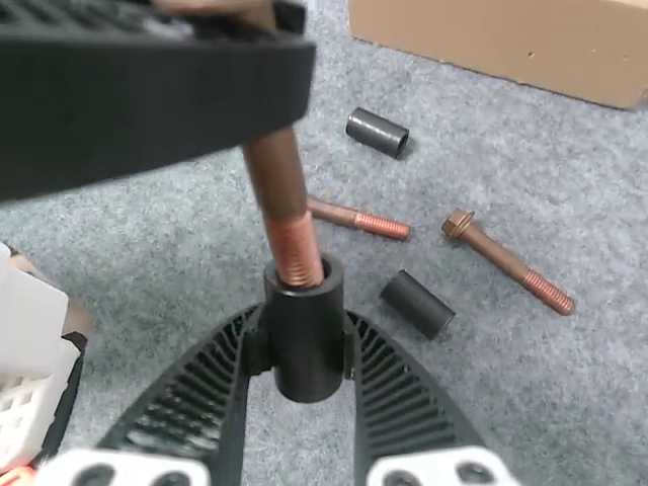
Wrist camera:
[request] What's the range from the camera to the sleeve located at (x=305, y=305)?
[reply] 4.2 in
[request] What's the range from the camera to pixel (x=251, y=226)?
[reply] 10.2 in
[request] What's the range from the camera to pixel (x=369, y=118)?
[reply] 10.5 in
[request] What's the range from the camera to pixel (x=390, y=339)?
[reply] 4.5 in
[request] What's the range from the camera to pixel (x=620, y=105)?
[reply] 10.9 in
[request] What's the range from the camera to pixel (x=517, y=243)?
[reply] 9.7 in
